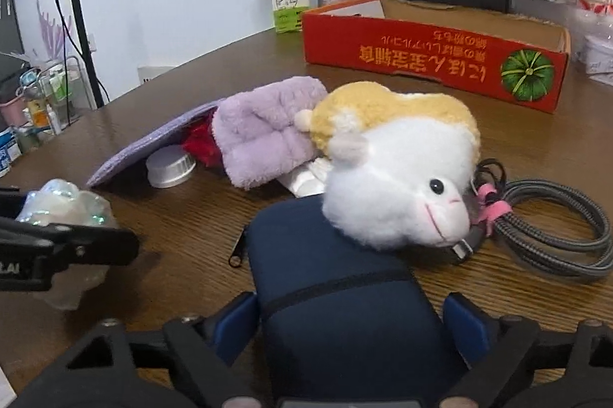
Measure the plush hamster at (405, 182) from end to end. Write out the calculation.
Real size ~ 5.8 cm
Edges: (327, 177), (468, 187)
Apparent size = sqrt((468 - 327)**2 + (187 - 177)**2) = 141 px
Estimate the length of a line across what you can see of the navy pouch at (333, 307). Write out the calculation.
Real size ~ 5.8 cm
Edges: (262, 320), (422, 291)
Apparent size = sqrt((422 - 262)**2 + (320 - 291)**2) = 163 px
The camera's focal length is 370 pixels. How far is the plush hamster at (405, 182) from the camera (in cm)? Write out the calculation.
Distance = focal length * real size / apparent size = 370 * 5.8 / 141 = 15.2 cm
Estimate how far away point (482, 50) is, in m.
0.342
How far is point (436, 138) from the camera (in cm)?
15.2
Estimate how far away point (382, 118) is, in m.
0.182
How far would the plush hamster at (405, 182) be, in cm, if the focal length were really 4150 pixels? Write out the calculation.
Distance = focal length * real size / apparent size = 4150 * 5.8 / 141 = 170.7 cm
